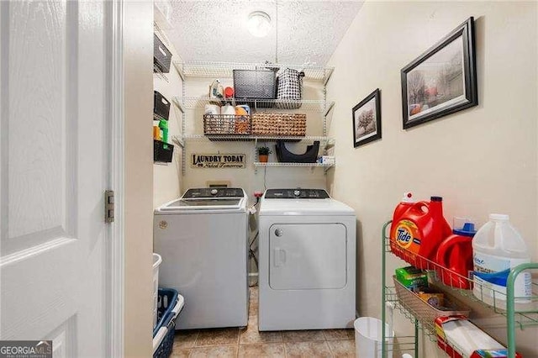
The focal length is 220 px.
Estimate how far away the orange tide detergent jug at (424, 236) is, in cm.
91.7
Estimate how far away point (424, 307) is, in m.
0.945
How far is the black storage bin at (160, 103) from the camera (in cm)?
180.2
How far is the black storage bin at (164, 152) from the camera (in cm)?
183.6
